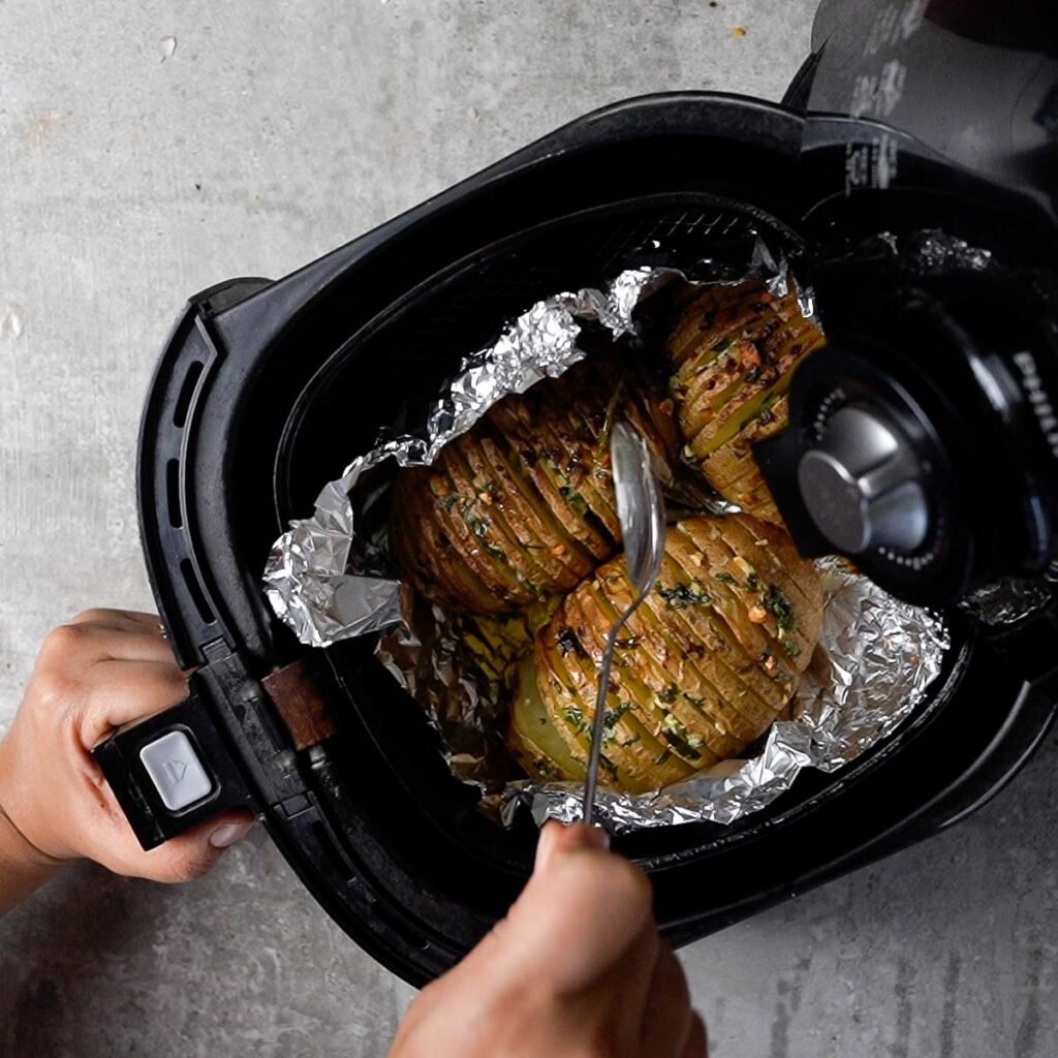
| width of the aluminum foil at (471, 690) in scene | 20.0 cm |
| breadth of the air fryer basket at (402, 399) | 19.7 cm |
| the hasselback potato at (671, 657) - width | 7.3 cm |
